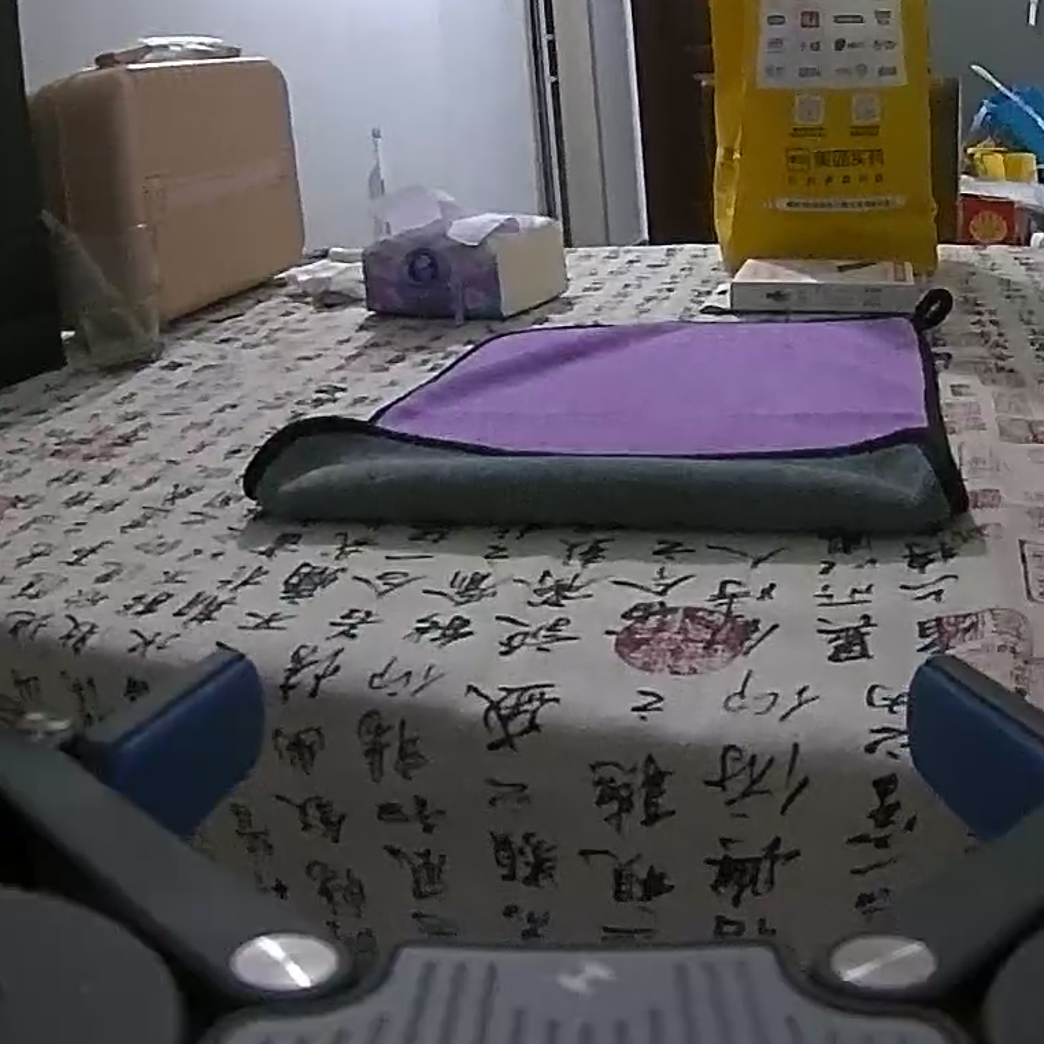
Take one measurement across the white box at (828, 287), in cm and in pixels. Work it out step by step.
Physical size ≈ 13.9 cm
Opposite edges: (729, 285), (924, 289)
Apparent size = √((924 − 729)² + (289 − 285)²) = 195 px
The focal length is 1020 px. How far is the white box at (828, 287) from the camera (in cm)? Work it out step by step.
Distance = focal length × physical size / apparent size = 1020 × 13.9 / 195 = 72.7 cm
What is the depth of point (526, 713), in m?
0.280
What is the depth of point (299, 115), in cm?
323.7
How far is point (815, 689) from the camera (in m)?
0.277
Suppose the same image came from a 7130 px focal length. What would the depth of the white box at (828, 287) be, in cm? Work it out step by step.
Distance = focal length × physical size / apparent size = 7130 × 13.9 / 195 = 508.2 cm
